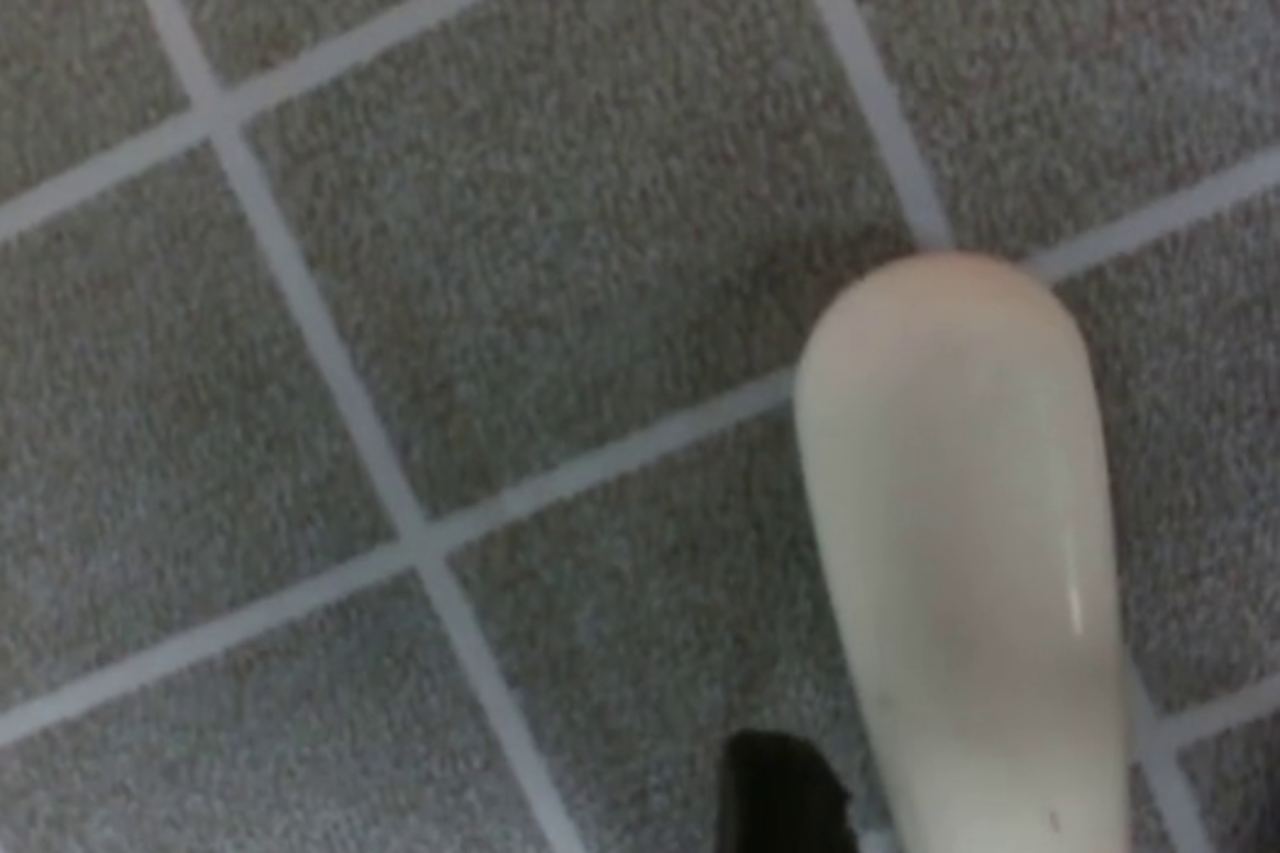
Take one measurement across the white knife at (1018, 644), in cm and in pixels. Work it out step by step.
Real size ≈ 2.1 cm
Edges: (848, 665), (1120, 632)
Size in pixels = √((1120 − 848)² + (665 − 632)²) = 274 px
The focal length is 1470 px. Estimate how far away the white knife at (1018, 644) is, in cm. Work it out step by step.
Depth = focal length × real size ÷ size in pixels = 1470 × 2.1 ÷ 274 = 11.3 cm
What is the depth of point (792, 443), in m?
0.13
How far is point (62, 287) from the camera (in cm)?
13.2
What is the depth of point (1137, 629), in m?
0.13
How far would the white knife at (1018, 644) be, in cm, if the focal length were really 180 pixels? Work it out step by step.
Depth = focal length × real size ÷ size in pixels = 180 × 2.1 ÷ 274 = 1.4 cm
